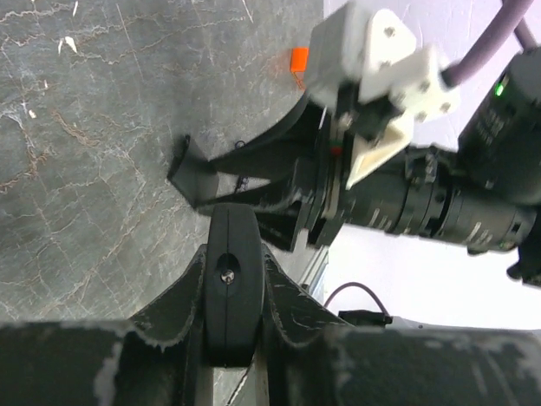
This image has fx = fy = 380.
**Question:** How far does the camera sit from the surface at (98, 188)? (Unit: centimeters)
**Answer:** 19 centimeters

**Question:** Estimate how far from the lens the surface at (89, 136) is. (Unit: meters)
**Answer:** 0.19 meters

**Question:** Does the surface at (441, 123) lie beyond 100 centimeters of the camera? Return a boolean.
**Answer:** false

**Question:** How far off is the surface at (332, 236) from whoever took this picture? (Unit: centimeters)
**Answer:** 24 centimeters

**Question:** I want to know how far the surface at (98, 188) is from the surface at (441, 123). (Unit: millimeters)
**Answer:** 649 millimeters

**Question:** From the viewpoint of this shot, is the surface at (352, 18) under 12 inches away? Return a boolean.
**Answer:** true

